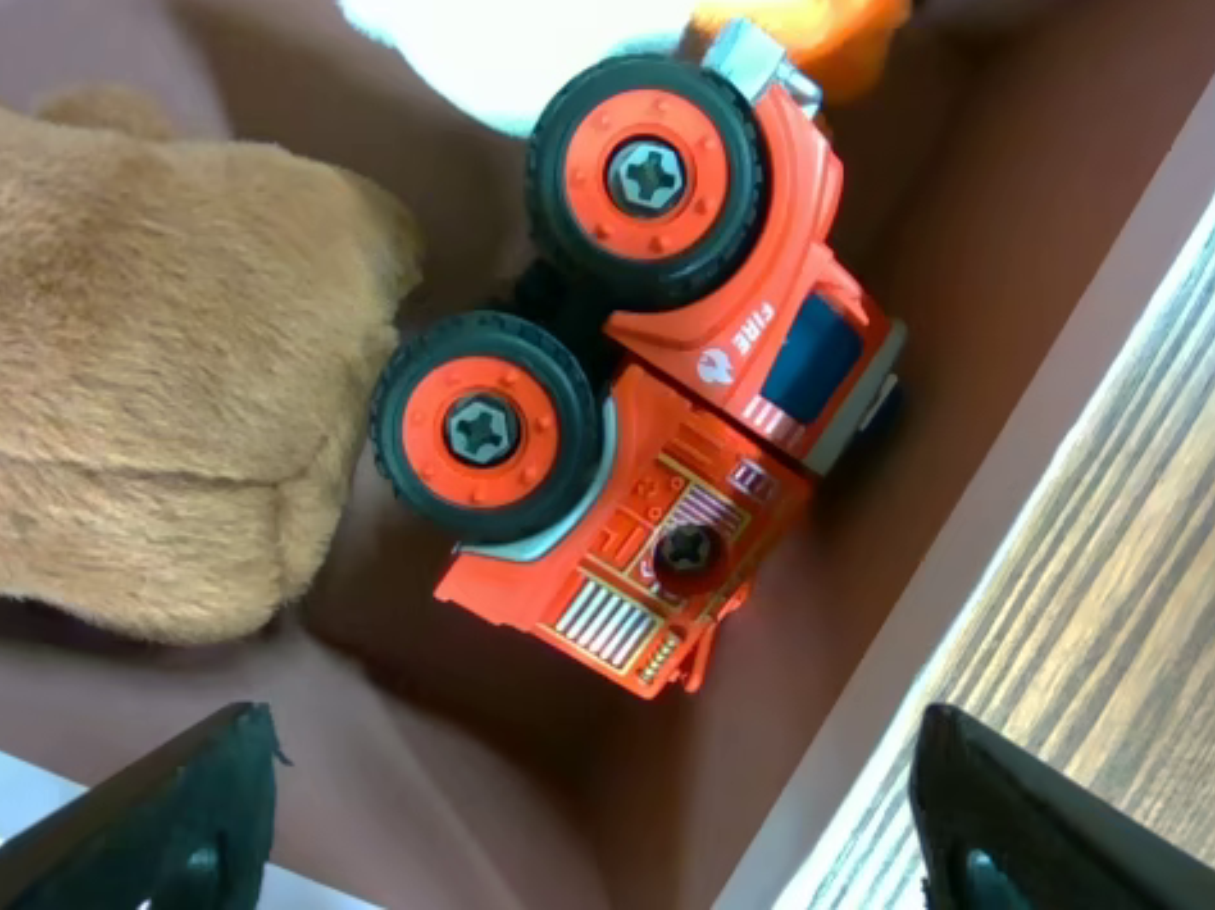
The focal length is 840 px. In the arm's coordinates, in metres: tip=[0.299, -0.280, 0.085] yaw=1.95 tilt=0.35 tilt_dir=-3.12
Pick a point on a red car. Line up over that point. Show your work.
Red car: pixel (616, 421)
Where the gripper would land: (561, 628)
Gap right in the picture ≈ 0.007 m
Gap up in the picture ≈ 0.034 m
Picture right, in the arm's axes = (cos(yaw), sin(yaw)) = (cos(1.95), sin(1.95)) = (-0.370, 0.929)
Picture up, in the arm's axes = (-sin(yaw), cos(yaw)) = (-0.929, -0.370)
Move = gap right × picture right + gap up × picture up = 0.007 × (-0.370, 0.929) + 0.034 × (-0.929, -0.370) = (-0.034, -0.006) m
New position = tip + move = (0.299, -0.280) + (-0.034, -0.006) = (0.265, -0.286) m
Length of the move = √((-0.034)² + (-0.006)²) = 0.035 m
Lined up already (within 0.02 m)? 0.035 ≥ 0.02, so no
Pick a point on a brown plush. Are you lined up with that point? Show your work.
Brown plush: pixel (88, 298)
Where the gripper would land: (561, 628)
Gap right in the picture ≈ -0.060 m
Gap up in the picture ≈ 0.051 m
Picture right, in the arm's axes = (cos(yaw), sin(yaw)) = (cos(1.95), sin(1.95)) = (-0.370, 0.929)
Picture up, in the arm's axes = (-sin(yaw), cos(yaw)) = (-0.929, -0.370)
Move = gap right × picture right + gap up × picture up = -0.060 × (-0.370, 0.929) + 0.051 × (-0.929, -0.370) = (-0.025, -0.075) m
New position = tip + move = (0.299, -0.280) + (-0.025, -0.075) = (0.274, -0.355) m
Length of the move = √((-0.025)² + (-0.075)²) = 0.079 m
Lined up (within 0.02 m)? 0.079 ≥ 0.02, so no
